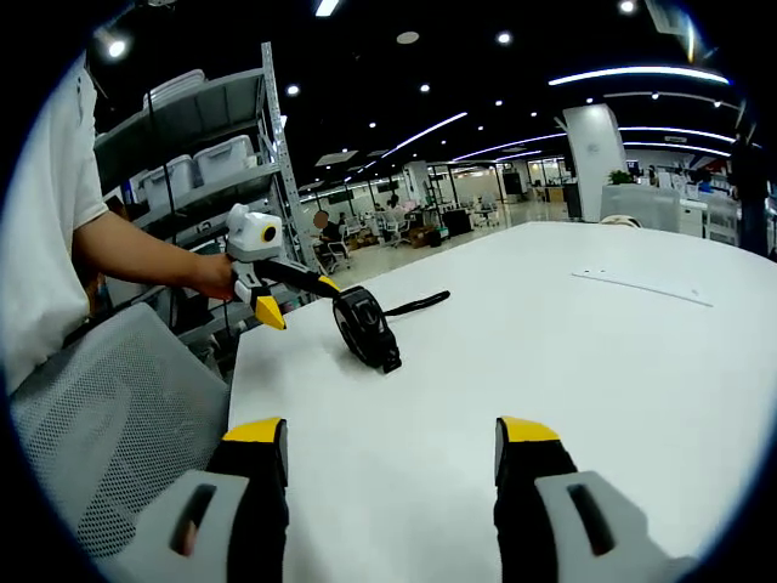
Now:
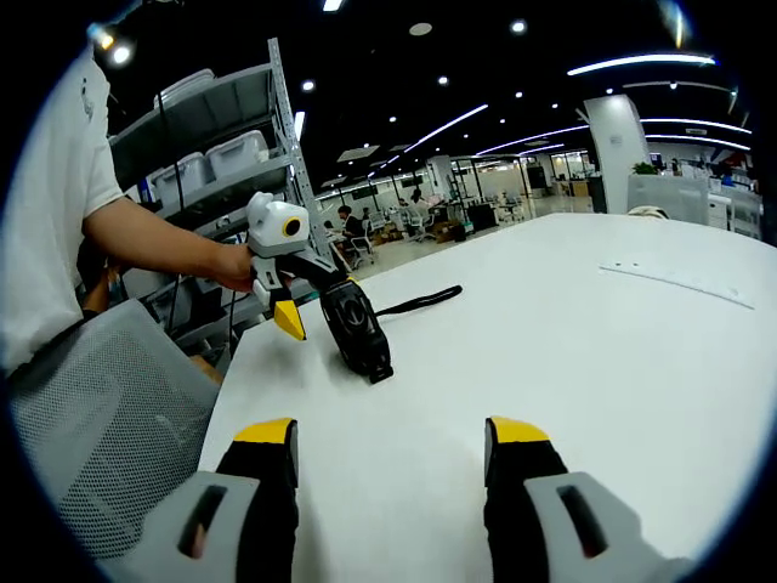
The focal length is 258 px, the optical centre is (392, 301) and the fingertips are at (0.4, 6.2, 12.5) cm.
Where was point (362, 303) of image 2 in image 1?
[374, 305]
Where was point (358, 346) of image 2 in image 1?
[370, 343]
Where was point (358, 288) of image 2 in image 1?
[368, 293]
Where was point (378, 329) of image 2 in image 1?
[386, 328]
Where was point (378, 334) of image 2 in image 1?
[387, 332]
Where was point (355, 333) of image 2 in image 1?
[368, 331]
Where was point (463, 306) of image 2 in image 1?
[451, 310]
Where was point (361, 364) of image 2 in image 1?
[373, 358]
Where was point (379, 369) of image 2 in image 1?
[390, 360]
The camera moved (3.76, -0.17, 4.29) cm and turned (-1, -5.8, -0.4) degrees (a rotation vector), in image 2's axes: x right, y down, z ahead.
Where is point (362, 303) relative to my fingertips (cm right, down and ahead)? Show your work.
Match in image 1: (374, 305)
Lens distortion: small
Without the rotation = (374, 305) rotated by (1, 5.8, 0.4) degrees = (400, 300)
Shift in x = 400 - 362 = 38 px
Pixels from centre = 400 - 392 = 8 px
Depth = (focal length × move right - pixels from centre × move ahead) / shift = (258 × 3.76 - 8 × 4.29) / 38 = (970.08 - 34.32) / 38 = 935.76 / 38 = 24.6 cm
Right of the camera = (x - centre x) × depth / focal length = (362 - 392) × 24.6 / 258 = -2.9 cm
Down from the camera = (y - centre y) × depth / focal length = (303 - 301) × 24.6 / 258 = 0.2 cm
From the fingertips = (right, down, depth) - fingertips = (-2.9, 0.2, 24.6) - (0.4, 6.2, 12.5) = (-3.3, -6.0, 12.1) cm
Between the fingers? no
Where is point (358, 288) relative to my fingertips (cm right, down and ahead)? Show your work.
Match in image 1: (368, 293)
Lens distortion: small
Without the rotation = (368, 293) rotated by (1, 5.8, 0.4) degrees = (394, 288)
Shift in x = 394 - 358 = 36 px
Pixels from centre = 394 - 392 = 2 px
Depth = (focal length × move right - pixels from centre × move ahead) / shift = (258 × 3.76 - 2 × 4.29) / 36 = (970.08 - 8.58) / 36 = 961.5 / 36 = 26.7 cm
Right of the camera = (x - centre x) × depth / focal length = (358 - 392) × 26.7 / 258 = -3.5 cm
Down from the camera = (y - centre y) × depth / focal length = (288 - 301) × 26.7 / 258 = -1.3 cm
From the fingertips = (right, down, depth) - fingertips = (-3.5, -1.3, 26.7) - (0.4, 6.2, 12.5) = (-3.9, -7.5, 14.2) cm
Between the fingers? no
